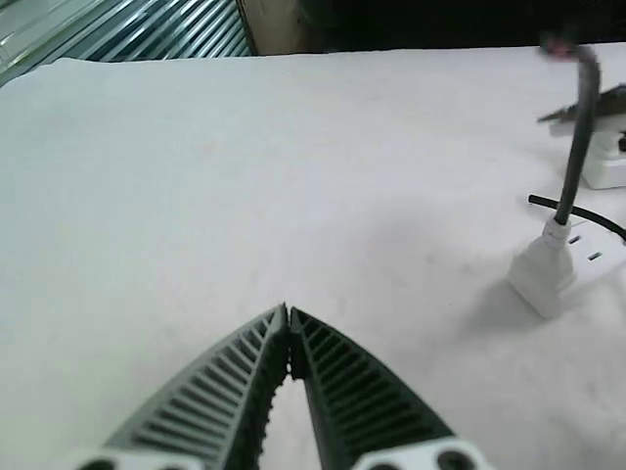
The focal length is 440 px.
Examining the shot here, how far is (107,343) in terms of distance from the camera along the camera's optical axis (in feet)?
0.68

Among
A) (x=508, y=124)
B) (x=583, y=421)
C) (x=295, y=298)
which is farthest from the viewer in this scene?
(x=508, y=124)

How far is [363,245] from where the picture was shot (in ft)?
0.73

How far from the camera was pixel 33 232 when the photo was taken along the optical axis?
0.844ft

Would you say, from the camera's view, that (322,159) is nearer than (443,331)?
No

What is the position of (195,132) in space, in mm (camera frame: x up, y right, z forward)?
(63, -70, 292)

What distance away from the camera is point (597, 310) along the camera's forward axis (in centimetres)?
19.0

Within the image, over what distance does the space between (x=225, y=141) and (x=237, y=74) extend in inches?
2.75

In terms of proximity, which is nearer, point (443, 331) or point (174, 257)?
point (443, 331)

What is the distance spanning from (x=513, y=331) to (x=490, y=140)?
117 millimetres

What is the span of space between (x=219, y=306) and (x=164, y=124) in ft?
0.49

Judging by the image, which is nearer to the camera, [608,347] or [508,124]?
[608,347]

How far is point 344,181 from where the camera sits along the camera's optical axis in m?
0.25

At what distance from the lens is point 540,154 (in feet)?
0.81

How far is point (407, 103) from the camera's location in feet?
0.93

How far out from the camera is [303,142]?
27.4 centimetres

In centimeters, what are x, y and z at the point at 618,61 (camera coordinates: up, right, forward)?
(10.8, 20.4, 28.6)

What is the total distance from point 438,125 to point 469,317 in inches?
4.92

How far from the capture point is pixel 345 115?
28.5 centimetres

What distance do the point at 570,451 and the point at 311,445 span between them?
0.308 feet

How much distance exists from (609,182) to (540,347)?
99 mm

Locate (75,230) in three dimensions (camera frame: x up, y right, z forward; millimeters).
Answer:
(-1, -128, 253)

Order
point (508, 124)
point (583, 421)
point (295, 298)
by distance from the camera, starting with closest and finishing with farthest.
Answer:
point (583, 421), point (295, 298), point (508, 124)
